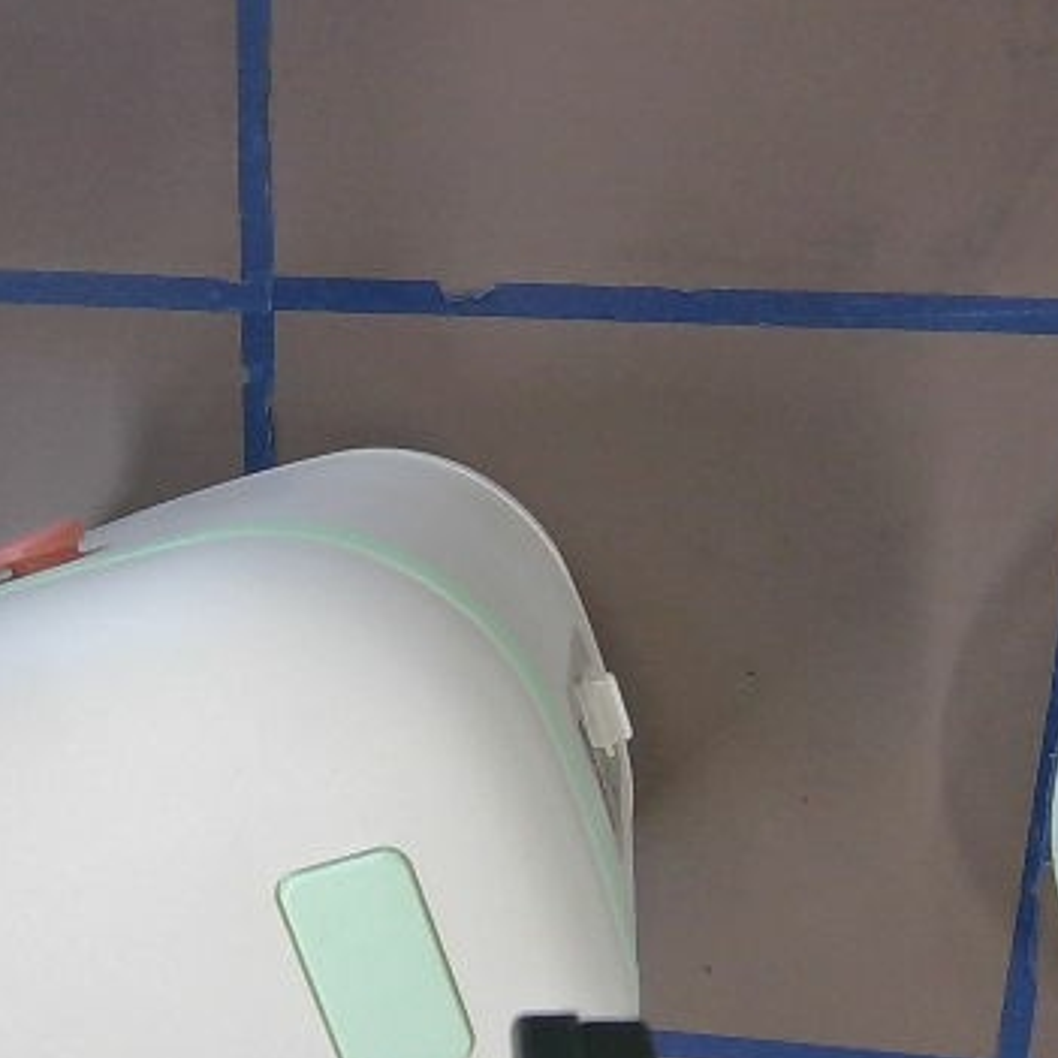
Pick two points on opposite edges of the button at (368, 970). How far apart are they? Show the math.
Actual span ~ 2.5 cm
Edges: (314, 991), (439, 945)
Apparent span = sqrt((439 - 314)**2 + (991 - 945)**2) = 133 px
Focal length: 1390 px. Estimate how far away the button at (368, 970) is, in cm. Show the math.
Distance = focal length * actual span / apparent span = 1390 * 2.5 / 133 = 26.1 cm
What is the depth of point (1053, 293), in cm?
38.3
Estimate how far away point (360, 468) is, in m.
0.368
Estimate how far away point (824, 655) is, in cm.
41.9
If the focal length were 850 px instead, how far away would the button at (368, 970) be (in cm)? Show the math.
Distance = focal length * actual span / apparent span = 850 * 2.5 / 133 = 16.0 cm
